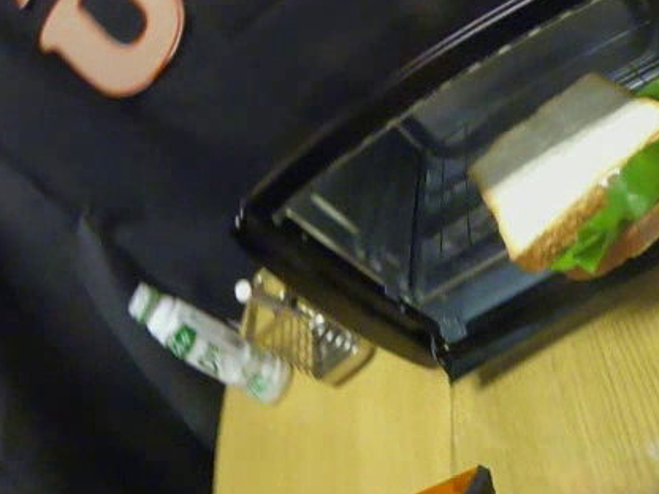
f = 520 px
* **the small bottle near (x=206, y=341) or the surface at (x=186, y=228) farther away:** the surface at (x=186, y=228)
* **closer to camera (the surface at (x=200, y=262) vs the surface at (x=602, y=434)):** the surface at (x=602, y=434)
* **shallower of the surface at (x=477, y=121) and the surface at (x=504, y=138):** the surface at (x=504, y=138)
